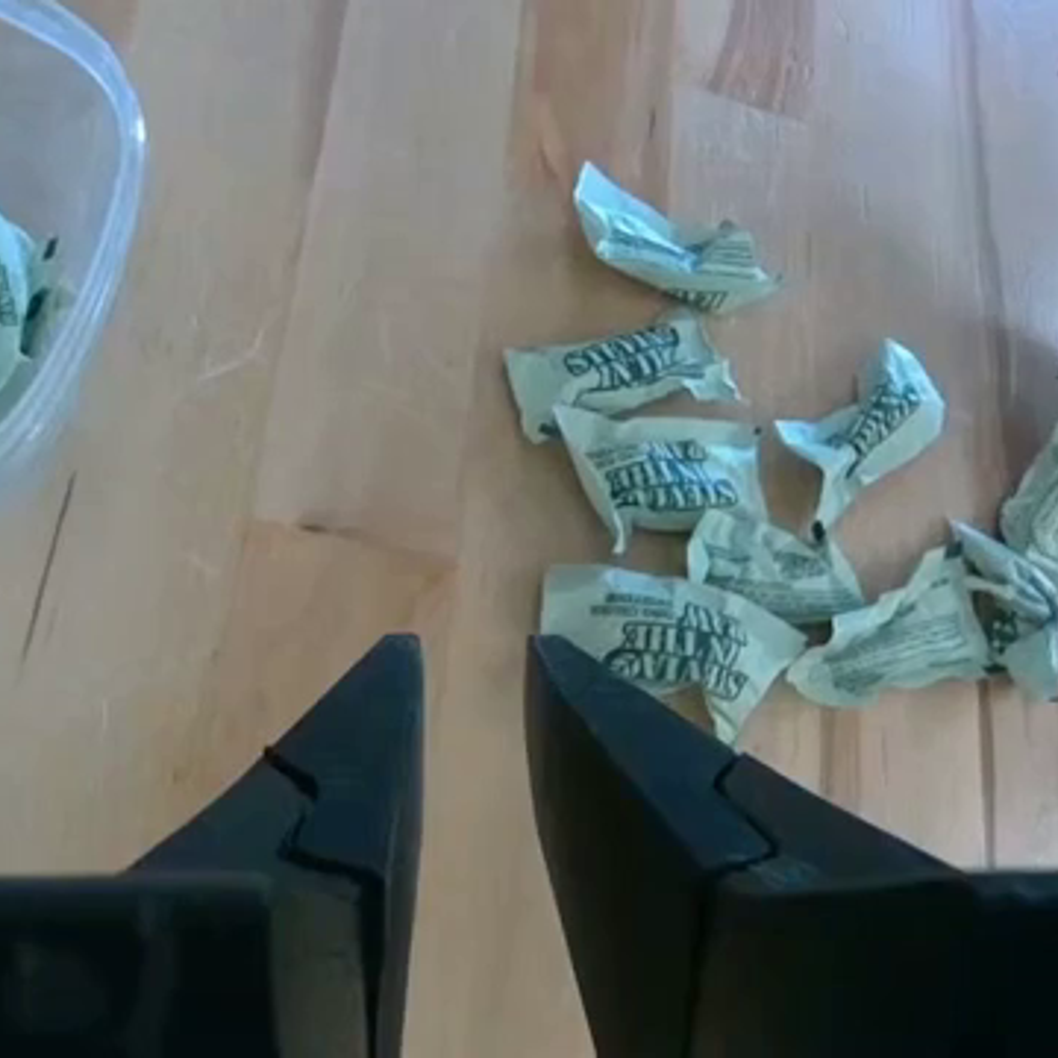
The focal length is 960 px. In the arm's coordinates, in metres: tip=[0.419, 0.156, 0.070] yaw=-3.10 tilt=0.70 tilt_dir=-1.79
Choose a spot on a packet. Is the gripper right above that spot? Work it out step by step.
Packet: at (674, 633)
Spot straight below the gripper: (371, 749)
Gap right in the image: about 0.059 m
Gap up in the image: about 0.024 m
Image right, in the arm's axes = (cos(yaw), sin(yaw)) = (cos(-3.10), sin(-3.10)) = (-0.999, -0.042)
Image up, in the arm's axes = (-sin(yaw), cos(yaw)) = (0.042, -0.999)
Move = gap right * image right + gap up * image up = 0.059 * (-0.999, -0.042) + 0.024 * (0.042, -0.999) = (-0.058, -0.026) m
Goal = tip + move = (0.419, 0.156) + (-0.058, -0.026) = (0.361, 0.130) m
Distance to move = sqrt((-0.058)^2 + (-0.026)^2) = 0.064 m
Lined up (within 0.02 m)? 0.064 >= 0.02, so no
